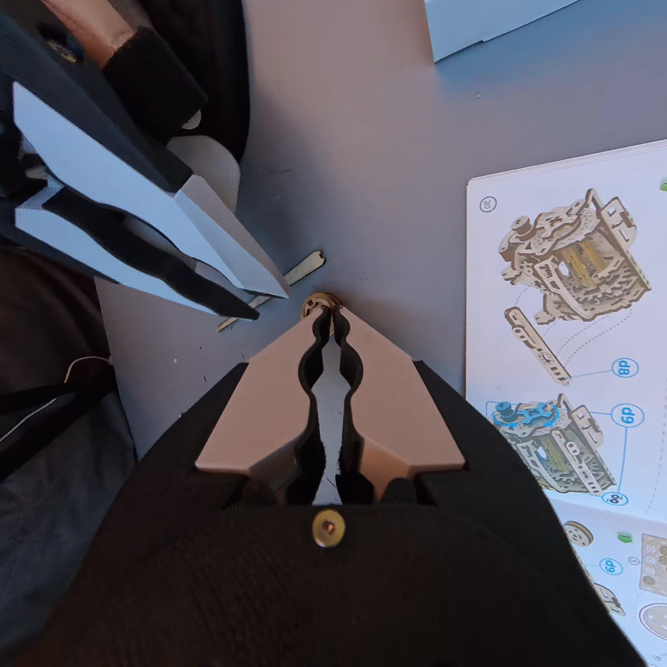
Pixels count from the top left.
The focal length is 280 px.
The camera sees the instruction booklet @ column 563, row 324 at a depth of 5 in.
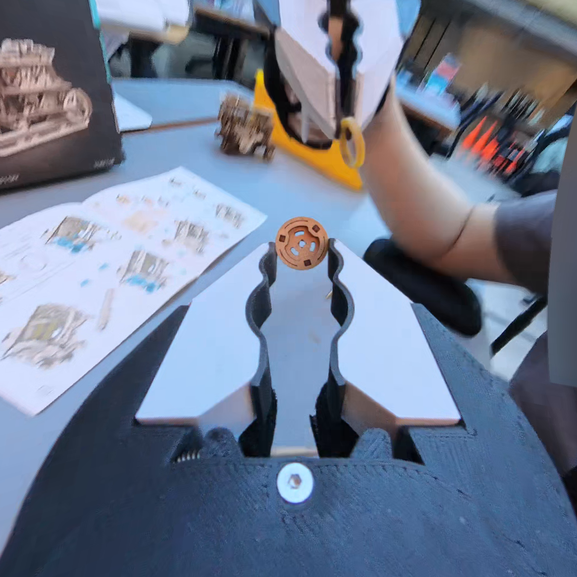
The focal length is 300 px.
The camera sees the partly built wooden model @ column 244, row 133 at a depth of 19 in.
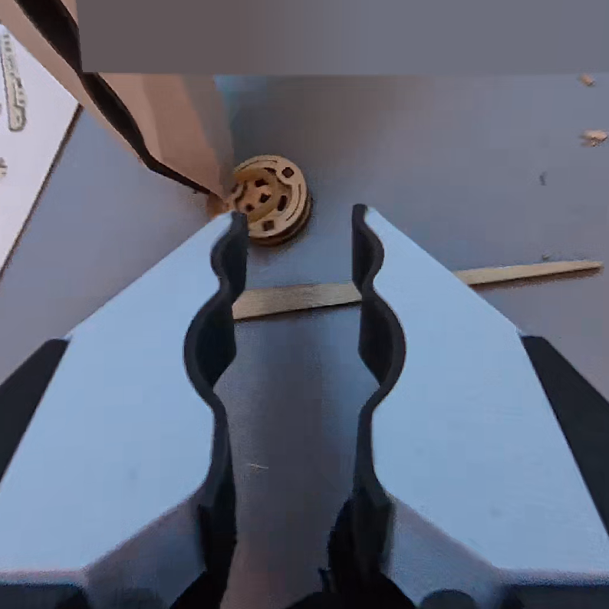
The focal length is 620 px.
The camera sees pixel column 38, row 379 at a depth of 3 in.
